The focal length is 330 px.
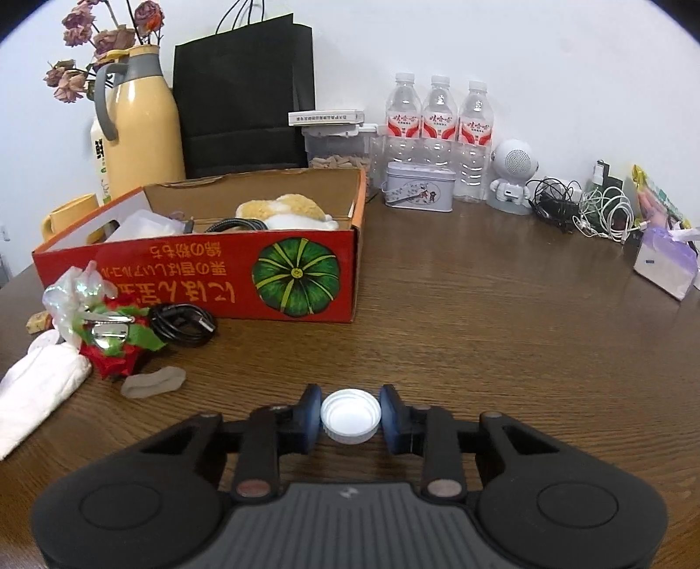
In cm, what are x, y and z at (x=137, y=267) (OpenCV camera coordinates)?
(-16.1, -3.6, 20.6)

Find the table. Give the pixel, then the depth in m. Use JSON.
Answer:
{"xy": [481, 328], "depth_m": 0.227}

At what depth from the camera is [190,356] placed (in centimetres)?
19.9

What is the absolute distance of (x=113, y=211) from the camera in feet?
1.069

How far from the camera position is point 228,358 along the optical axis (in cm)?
19.9

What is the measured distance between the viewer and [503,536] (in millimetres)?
40

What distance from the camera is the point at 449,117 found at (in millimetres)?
449

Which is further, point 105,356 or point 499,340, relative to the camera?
point 499,340

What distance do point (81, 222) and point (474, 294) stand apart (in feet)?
1.411

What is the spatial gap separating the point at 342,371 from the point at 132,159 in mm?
452

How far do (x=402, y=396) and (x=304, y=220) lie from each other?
170 mm

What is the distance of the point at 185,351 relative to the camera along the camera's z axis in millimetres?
202

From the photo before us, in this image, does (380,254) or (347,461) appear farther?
(380,254)

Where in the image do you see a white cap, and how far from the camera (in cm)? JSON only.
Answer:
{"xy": [351, 415], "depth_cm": 12.2}

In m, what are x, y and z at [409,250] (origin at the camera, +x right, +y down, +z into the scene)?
(0.063, -0.070, 0.341)

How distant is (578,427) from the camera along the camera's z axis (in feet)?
0.488

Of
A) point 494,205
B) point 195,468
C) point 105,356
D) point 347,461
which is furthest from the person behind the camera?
point 494,205

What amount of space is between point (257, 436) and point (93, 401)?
0.168m

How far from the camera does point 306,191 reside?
1.279ft
